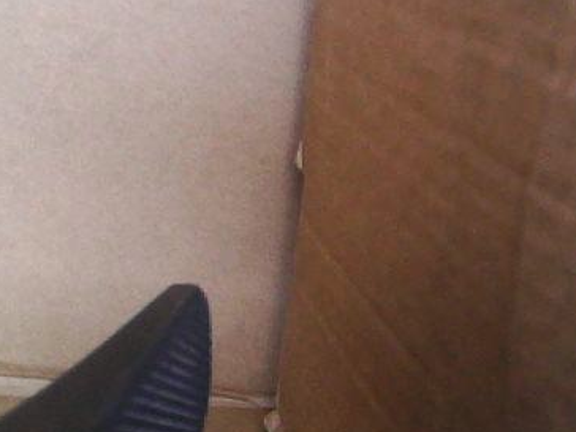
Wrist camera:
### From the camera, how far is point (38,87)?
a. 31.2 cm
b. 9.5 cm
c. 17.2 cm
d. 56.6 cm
c.

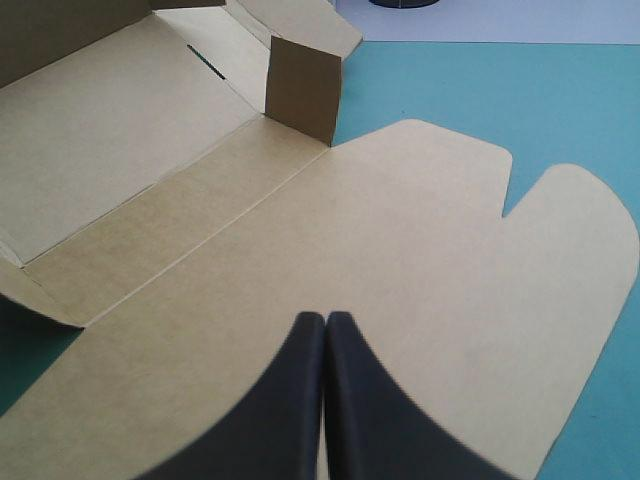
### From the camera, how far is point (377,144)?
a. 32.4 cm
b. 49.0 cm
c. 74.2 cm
b.

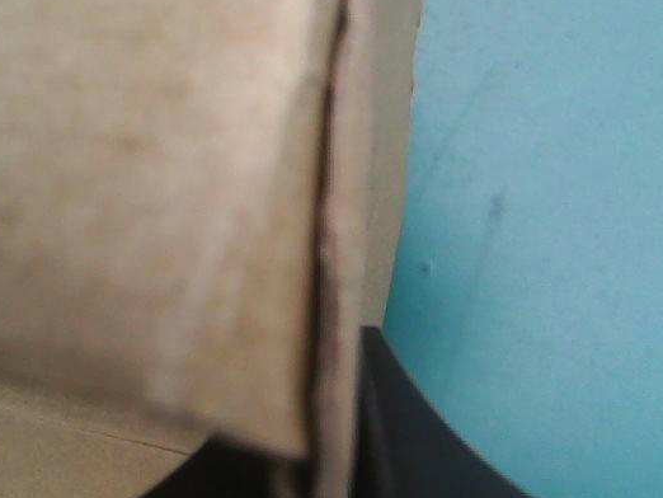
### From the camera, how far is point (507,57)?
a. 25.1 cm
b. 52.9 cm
a.

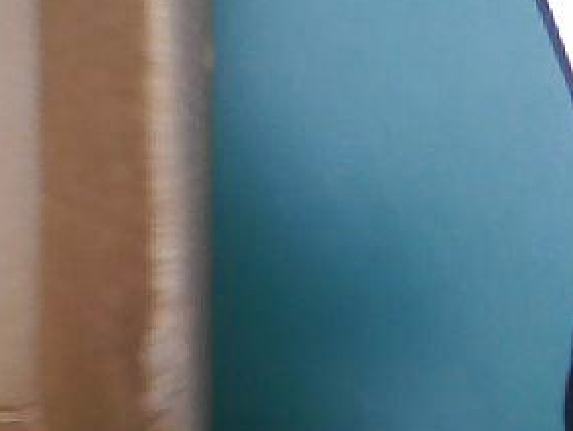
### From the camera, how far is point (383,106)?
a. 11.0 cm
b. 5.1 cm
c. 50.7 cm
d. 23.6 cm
d.

